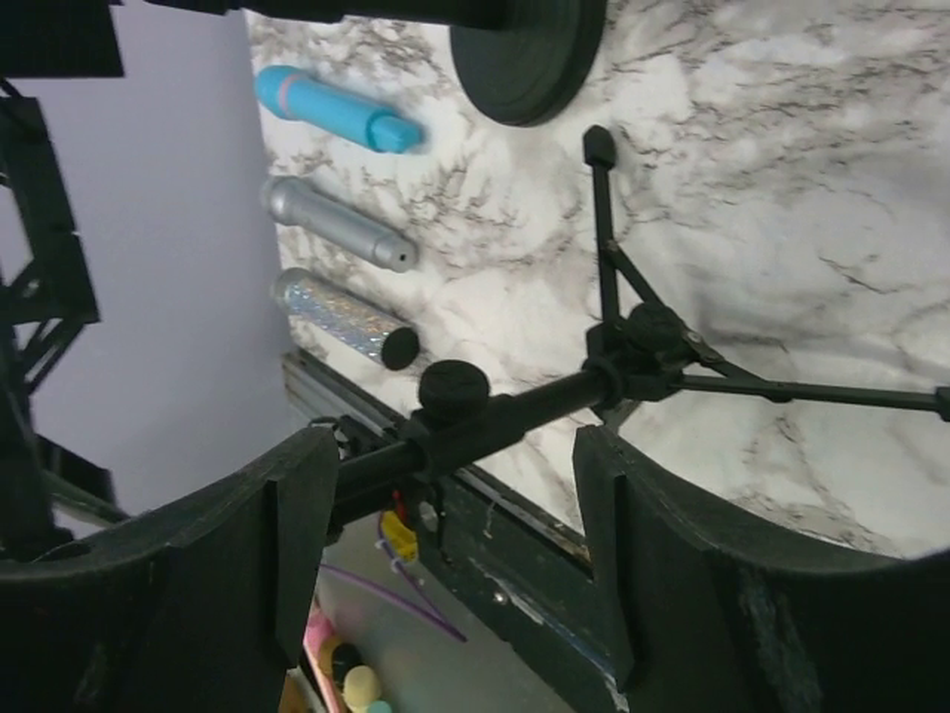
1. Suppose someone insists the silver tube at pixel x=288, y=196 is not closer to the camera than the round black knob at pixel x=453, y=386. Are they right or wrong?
right
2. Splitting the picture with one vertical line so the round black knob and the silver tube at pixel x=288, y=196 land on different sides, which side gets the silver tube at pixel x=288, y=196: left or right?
left
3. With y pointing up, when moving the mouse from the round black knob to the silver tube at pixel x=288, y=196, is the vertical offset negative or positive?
positive
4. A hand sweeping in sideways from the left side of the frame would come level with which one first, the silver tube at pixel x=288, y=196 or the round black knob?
the silver tube
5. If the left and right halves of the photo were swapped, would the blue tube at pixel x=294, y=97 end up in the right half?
yes
